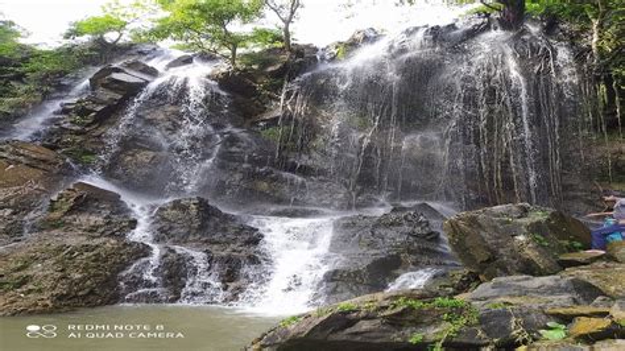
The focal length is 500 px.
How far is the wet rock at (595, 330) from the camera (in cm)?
367.6
